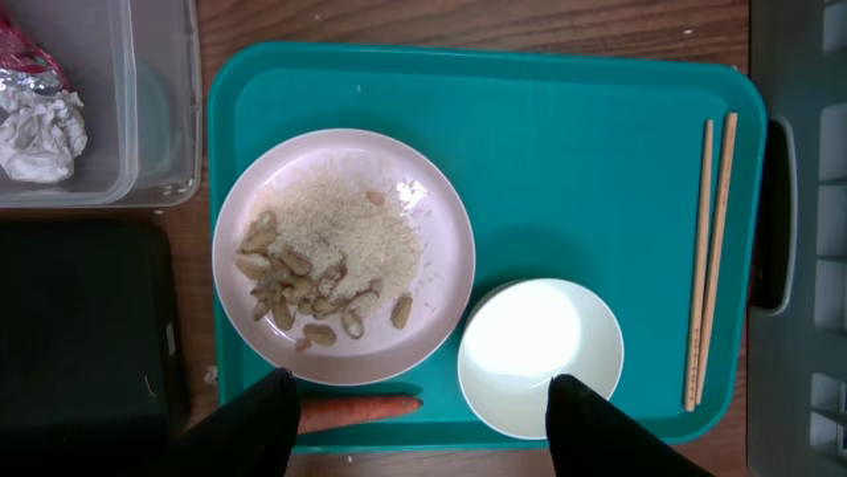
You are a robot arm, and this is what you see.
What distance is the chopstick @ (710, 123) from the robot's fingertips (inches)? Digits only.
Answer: 13.7
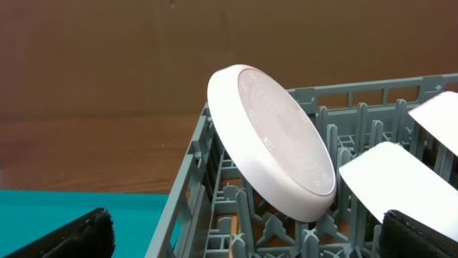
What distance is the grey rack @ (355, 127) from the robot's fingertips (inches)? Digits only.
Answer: 15.2
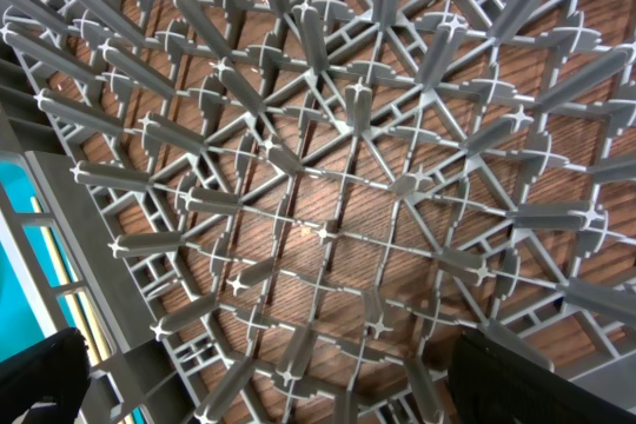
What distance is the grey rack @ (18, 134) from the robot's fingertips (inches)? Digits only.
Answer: 10.8
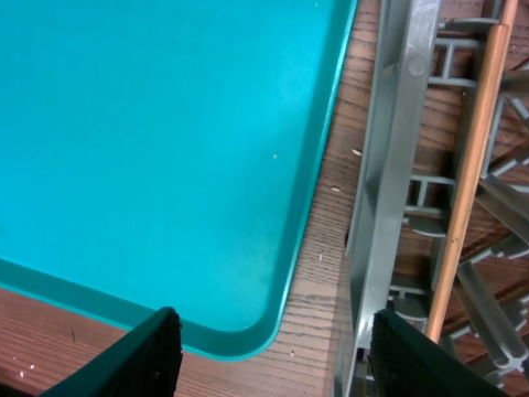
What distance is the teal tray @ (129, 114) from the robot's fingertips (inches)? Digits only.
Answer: 7.9
